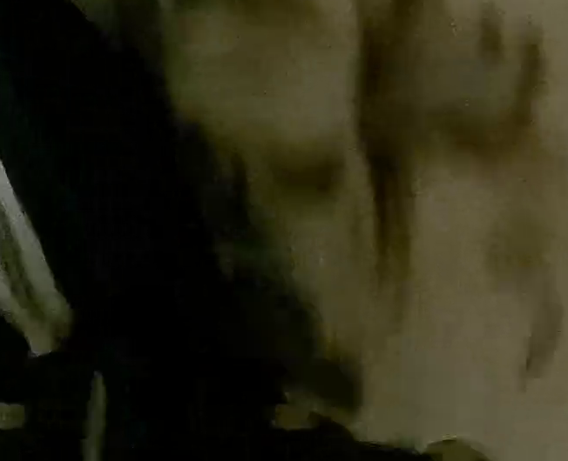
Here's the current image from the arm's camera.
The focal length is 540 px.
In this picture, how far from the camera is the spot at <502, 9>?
7.5cm.

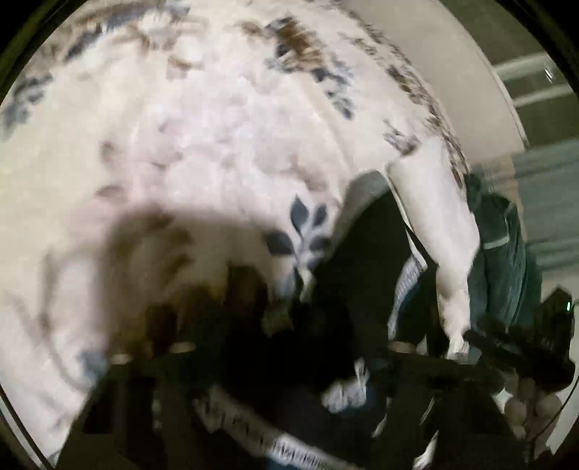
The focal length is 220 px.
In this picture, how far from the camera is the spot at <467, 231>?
35.3cm.

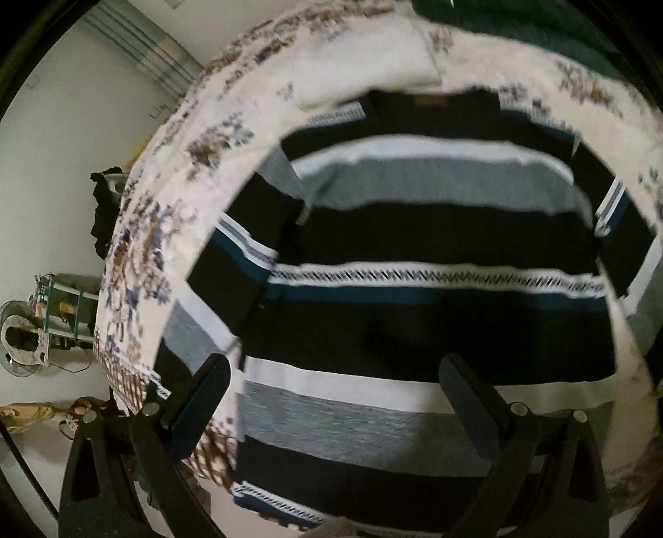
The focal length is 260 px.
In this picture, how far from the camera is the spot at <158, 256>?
44.9cm.

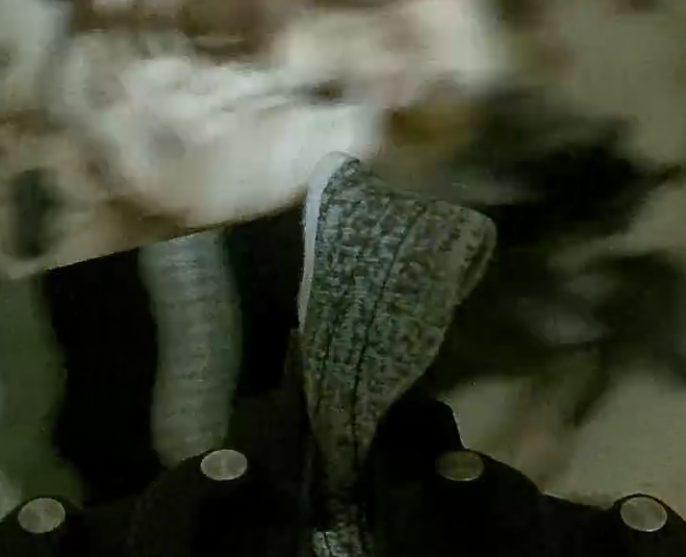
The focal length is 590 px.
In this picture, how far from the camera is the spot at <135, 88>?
20.2cm.

